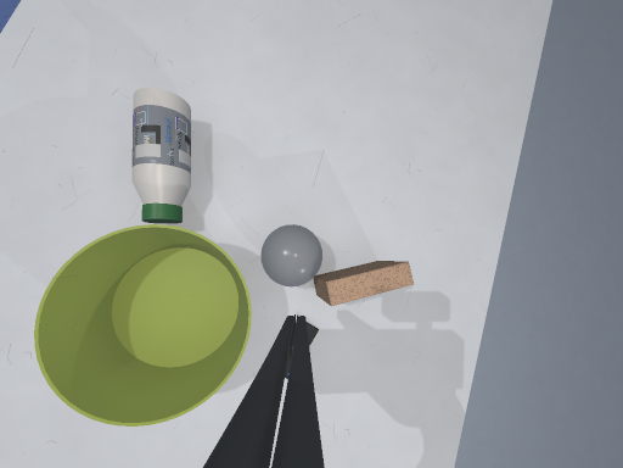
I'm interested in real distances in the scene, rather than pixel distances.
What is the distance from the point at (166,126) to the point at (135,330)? 18 cm
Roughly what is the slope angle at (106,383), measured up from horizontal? 76°
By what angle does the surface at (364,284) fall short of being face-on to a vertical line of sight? 0°
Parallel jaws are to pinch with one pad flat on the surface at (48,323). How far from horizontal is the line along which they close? 11°
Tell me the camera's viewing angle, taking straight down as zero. 12°
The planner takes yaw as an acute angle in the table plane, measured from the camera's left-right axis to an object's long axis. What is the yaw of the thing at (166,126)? 87°
